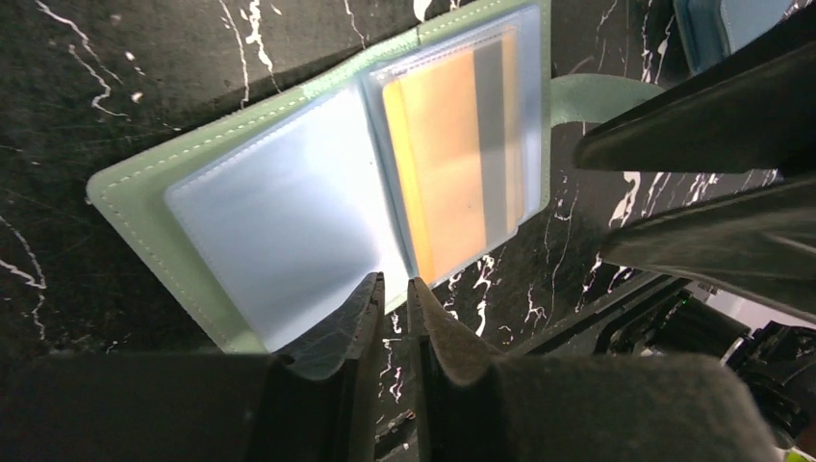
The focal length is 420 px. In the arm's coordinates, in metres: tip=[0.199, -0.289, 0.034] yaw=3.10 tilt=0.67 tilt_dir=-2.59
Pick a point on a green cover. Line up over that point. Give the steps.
Green cover: at (126, 188)
Where the gripper would land: (374, 266)
Error right in the image: about -0.069 m
Error up in the image: about 0.047 m
Image right, in the arm's axes = (cos(yaw), sin(yaw)) = (cos(3.10), sin(3.10)) = (-0.999, 0.042)
Image up, in the arm's axes = (-sin(yaw), cos(yaw)) = (-0.042, -0.999)
Move = error right * image right + error up * image up = -0.069 * (-0.999, 0.042) + 0.047 * (-0.042, -0.999) = (0.067, -0.050) m
Target = tip + move = (0.199, -0.289) + (0.067, -0.050) = (0.266, -0.339) m
Distance to move = sqrt(0.067^2 + (-0.050)^2) = 0.084 m
Already lined up (within 0.02 m)? 0.084 >= 0.02, so no
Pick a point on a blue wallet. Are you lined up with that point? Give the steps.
Blue wallet: at (721, 24)
Where the gripper would land: (374, 266)
Error right in the image: about 0.177 m
Error up in the image: about 0.080 m
Image right, in the arm's axes = (cos(yaw), sin(yaw)) = (cos(3.10), sin(3.10)) = (-0.999, 0.042)
Image up, in the arm's axes = (-sin(yaw), cos(yaw)) = (-0.042, -0.999)
Move = error right * image right + error up * image up = 0.177 * (-0.999, 0.042) + 0.080 * (-0.042, -0.999) = (-0.180, -0.072) m
Target = tip + move = (0.199, -0.289) + (-0.180, -0.072) = (0.019, -0.361) m
Distance to move = sqrt((-0.180)^2 + (-0.072)^2) = 0.194 m
Lined up (within 0.02 m)? 0.194 >= 0.02, so no
